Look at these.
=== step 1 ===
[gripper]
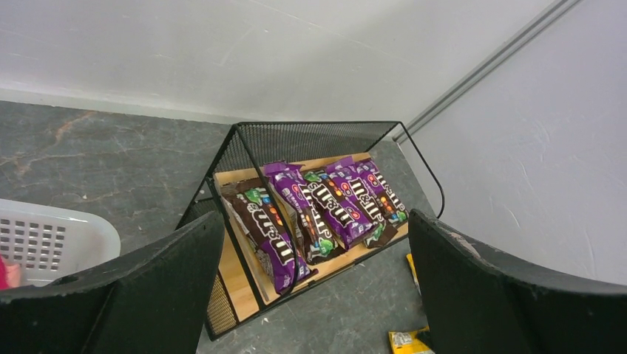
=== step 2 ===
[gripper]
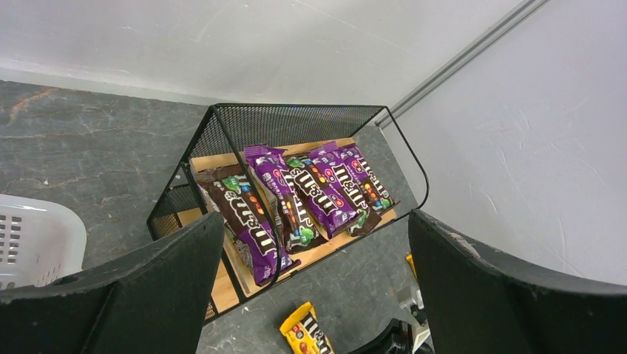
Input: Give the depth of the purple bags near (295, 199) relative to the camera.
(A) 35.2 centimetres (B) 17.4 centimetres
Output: (A) 35.2 centimetres
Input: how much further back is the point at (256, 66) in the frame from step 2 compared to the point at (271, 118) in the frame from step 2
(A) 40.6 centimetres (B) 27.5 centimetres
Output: (B) 27.5 centimetres
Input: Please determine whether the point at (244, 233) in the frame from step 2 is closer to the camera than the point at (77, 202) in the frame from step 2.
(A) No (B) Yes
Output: (B) Yes
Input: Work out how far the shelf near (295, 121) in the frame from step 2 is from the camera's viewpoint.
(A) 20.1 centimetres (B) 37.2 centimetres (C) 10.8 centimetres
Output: (B) 37.2 centimetres
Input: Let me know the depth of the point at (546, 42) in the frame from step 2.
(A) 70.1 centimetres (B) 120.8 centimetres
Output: (A) 70.1 centimetres
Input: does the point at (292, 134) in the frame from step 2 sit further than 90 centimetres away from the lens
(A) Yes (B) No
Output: (B) No
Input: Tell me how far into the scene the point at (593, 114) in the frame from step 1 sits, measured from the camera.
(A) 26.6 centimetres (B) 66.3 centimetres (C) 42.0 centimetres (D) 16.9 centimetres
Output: (B) 66.3 centimetres
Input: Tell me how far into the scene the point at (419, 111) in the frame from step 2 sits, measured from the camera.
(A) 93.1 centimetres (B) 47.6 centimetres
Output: (A) 93.1 centimetres
